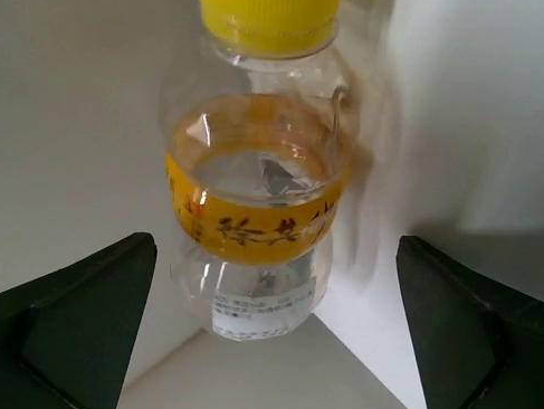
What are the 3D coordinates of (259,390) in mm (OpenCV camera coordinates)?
(-9, 141, 335)

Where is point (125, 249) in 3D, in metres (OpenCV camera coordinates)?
(-0.042, 0.013, 0.130)

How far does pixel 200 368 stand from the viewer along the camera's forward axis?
347 mm

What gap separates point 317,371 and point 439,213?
0.251 metres

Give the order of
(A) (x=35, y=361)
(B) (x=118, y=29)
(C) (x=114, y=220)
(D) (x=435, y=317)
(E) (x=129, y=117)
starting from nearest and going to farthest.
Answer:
(A) (x=35, y=361) → (D) (x=435, y=317) → (B) (x=118, y=29) → (E) (x=129, y=117) → (C) (x=114, y=220)

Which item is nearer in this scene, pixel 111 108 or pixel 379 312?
pixel 111 108

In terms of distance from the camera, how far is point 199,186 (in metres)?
0.115

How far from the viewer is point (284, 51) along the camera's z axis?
0.331 ft

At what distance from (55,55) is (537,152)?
143 millimetres

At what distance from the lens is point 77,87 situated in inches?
6.14

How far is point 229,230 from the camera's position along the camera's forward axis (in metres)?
0.119

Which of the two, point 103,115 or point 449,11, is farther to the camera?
point 103,115

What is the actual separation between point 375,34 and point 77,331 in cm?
10.0

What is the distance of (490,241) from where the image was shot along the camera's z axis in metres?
0.114

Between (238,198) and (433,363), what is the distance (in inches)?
2.61

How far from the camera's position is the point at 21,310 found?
0.280 feet

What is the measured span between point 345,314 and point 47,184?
6.00 inches

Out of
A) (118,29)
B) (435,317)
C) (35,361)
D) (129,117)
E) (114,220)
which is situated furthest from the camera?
(114,220)

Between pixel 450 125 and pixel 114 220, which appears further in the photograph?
pixel 114 220

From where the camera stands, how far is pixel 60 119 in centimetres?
15.9

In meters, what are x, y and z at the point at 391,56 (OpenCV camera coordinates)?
(0.030, -0.037, 0.107)

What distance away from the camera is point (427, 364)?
0.388 ft

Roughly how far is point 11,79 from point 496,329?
5.95 inches
